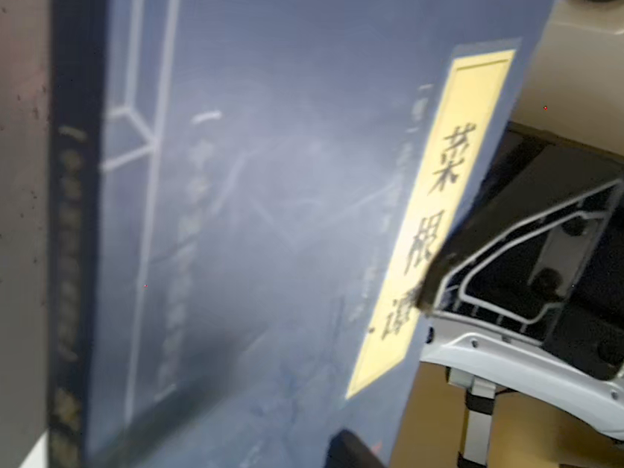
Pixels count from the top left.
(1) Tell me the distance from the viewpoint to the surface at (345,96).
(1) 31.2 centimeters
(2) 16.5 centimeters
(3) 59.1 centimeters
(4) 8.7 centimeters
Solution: (4)
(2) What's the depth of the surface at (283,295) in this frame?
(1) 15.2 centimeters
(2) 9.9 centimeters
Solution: (2)
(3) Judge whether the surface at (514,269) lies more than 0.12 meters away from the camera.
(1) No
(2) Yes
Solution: (2)
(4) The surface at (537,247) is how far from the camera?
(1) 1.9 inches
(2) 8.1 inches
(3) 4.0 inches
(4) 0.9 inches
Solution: (2)
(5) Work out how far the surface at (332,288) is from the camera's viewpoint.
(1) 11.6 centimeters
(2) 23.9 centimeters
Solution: (1)
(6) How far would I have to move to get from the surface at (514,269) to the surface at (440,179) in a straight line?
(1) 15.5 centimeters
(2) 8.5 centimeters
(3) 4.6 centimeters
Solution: (2)
